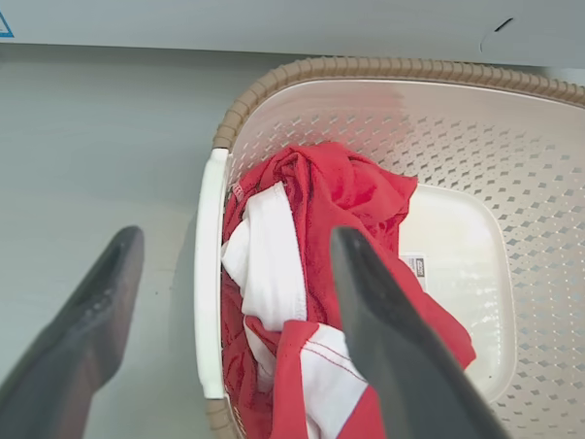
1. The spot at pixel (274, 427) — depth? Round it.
24cm
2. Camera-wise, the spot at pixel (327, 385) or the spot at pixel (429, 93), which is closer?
The spot at pixel (327, 385)
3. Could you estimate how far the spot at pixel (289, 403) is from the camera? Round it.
24cm
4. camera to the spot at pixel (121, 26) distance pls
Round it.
33cm
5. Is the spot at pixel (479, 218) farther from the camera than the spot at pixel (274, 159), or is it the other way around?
The spot at pixel (479, 218)
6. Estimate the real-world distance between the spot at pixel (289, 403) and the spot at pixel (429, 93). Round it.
20cm
